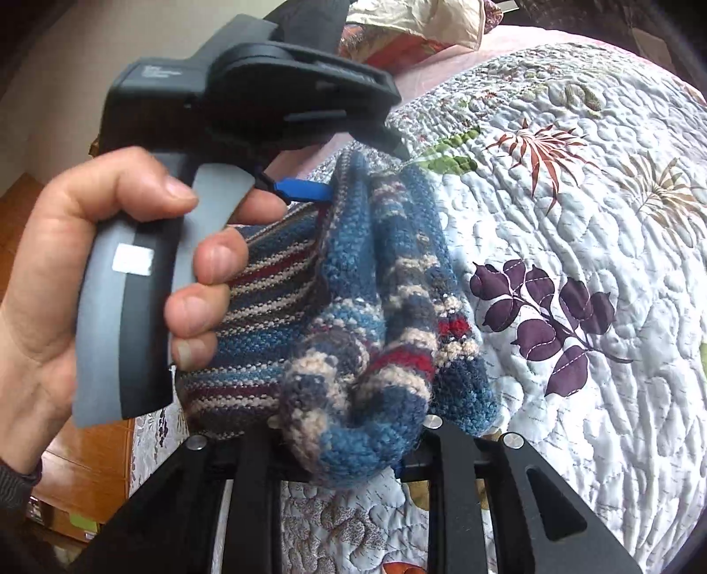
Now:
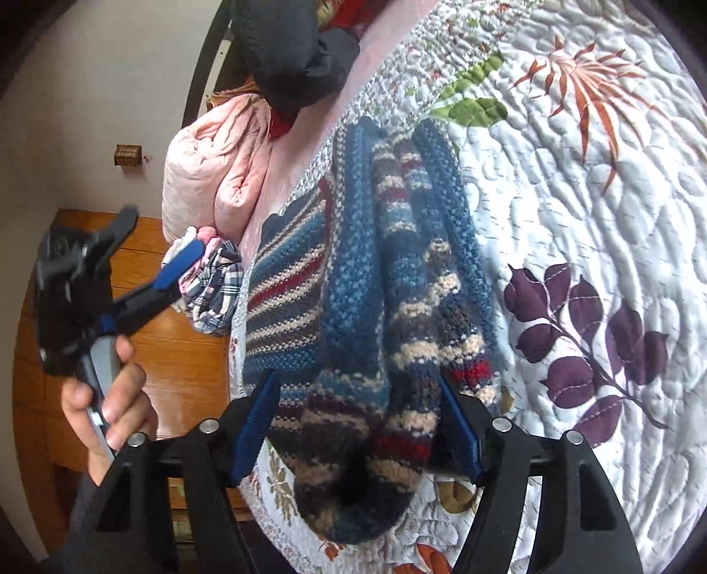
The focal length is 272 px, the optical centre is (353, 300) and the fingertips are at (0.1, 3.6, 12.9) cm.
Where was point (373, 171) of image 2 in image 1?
[370, 183]
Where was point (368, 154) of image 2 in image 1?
[366, 173]
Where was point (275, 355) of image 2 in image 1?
[235, 338]
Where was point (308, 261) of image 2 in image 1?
[290, 253]
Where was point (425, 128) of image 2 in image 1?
[411, 169]
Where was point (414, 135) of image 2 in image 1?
[401, 173]
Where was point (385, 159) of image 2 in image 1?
[381, 176]
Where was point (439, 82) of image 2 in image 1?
[423, 144]
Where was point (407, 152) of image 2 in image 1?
[395, 181]
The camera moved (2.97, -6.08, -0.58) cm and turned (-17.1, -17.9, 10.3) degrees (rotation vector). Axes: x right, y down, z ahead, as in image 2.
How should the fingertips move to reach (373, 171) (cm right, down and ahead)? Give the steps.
Same point in image 1: (370, 183)
Lens distortion: small
Corrected for the turn = (370, 183) rotated by (17.1, 17.9, -10.3) degrees = (437, 45)
Shift in y = 45 - 171 = -126 px
Pixels from centre = 45 - 300 = -255 px
Depth = (focal length · move down - pixels from centre · move ahead) / shift = (272 · (-6.08) - (-255) · (-0.58)) / (-126) = (-1653.76 - 147.9) / (-126) = -1801.66 / (-126) = 14.3 cm
Right of the camera ≈ 1.1 cm
Down from the camera ≈ -7.3 cm
From the fingertips = (right, down, depth) - fingertips = (1.1, -7.3, 14.3) - (0.1, 3.6, 12.9) = (1.0, -10.9, 1.4) cm
Between the fingers? no
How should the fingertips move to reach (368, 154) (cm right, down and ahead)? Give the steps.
Same point in image 1: (366, 173)
Lens distortion: large, but it has little effect on this depth
Corrected for the turn = (366, 173) rotated by (17.1, 17.9, -10.3) degrees = (430, 32)
Shift in y = 32 - 154 = -122 px
Pixels from centre = 32 - 300 = -268 px
Depth = (focal length · move down - pixels from centre · move ahead) / shift = (272 · (-6.08) - (-268) · (-0.58)) / (-122) = (-1653.76 - 155.44) / (-122) = -1809.2 / (-122) = 14.8 cm
Right of the camera ≈ 0.9 cm
Down from the camera ≈ -8.9 cm
From the fingertips = (right, down, depth) - fingertips = (0.9, -8.9, 14.8) - (0.1, 3.6, 12.9) = (0.8, -12.5, 1.9) cm
Between the fingers? no
